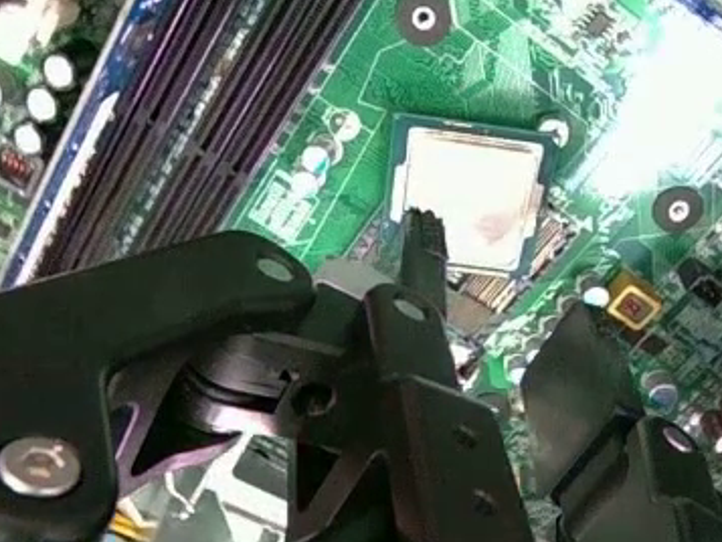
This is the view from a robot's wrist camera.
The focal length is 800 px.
The depth of the spot at pixel (480, 211) is 7 inches.
The camera is separated from the spot at pixel (466, 292) by 8 inches.
Going straight from the spot at pixel (166, 205) to the spot at pixel (480, 211) covers 3 inches.
Straight-line distance, the spot at pixel (589, 25) to the spot at pixel (352, 75): 2 inches.
The depth at the spot at pixel (646, 324) is 8 inches.
Out of the spot at pixel (589, 25) and the spot at pixel (211, 441), the one further from the camera is the spot at pixel (589, 25).
The depth at the spot at pixel (166, 205) is 8 inches.
